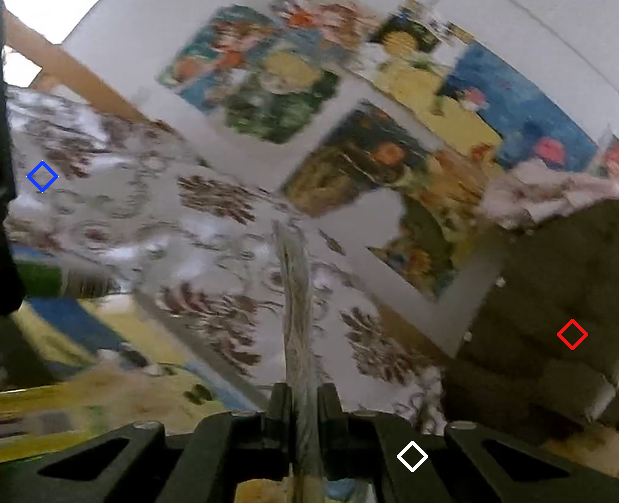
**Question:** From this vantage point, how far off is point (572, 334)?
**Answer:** The z-distance from the camera to point (572, 334) is 26 inches.

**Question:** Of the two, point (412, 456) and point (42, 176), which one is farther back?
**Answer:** Between point (412, 456) and point (42, 176), the more distant from the lens is point (42, 176).

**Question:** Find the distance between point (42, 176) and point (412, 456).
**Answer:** A straight line from point (42, 176) to point (412, 456) would be 24 inches long.

